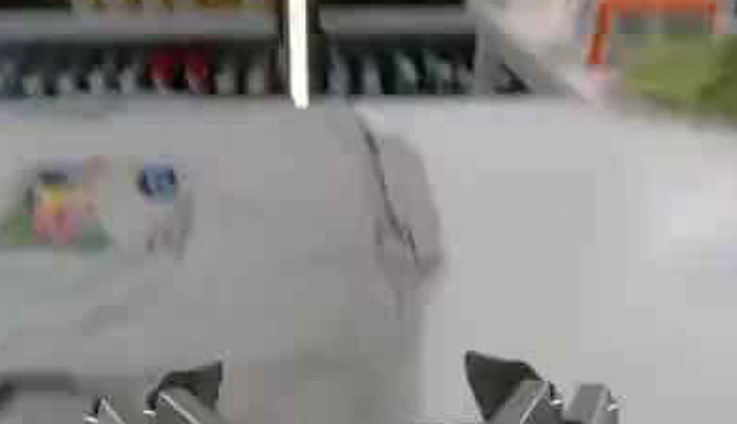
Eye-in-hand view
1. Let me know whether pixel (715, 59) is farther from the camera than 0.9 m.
Nope
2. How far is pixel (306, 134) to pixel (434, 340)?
0.196 m
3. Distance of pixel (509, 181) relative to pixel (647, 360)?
0.150 m
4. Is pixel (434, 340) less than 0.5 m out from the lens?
Yep
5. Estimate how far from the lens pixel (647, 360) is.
0.304 m
